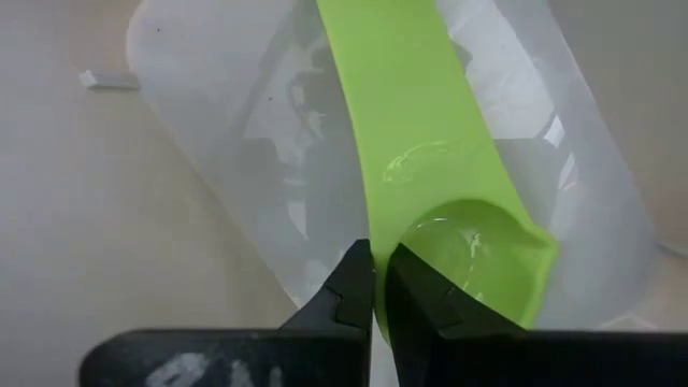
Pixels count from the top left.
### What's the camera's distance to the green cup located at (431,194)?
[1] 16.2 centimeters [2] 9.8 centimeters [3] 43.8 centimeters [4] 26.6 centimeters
[2]

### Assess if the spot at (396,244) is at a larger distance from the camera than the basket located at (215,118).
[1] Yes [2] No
[2]

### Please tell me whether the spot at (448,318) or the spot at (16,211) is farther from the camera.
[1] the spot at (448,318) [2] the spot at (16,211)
[2]

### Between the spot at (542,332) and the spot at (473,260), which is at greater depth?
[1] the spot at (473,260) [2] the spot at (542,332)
[1]

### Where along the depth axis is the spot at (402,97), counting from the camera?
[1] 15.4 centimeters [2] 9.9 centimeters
[2]

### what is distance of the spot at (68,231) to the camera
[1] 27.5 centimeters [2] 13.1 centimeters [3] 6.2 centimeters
[2]

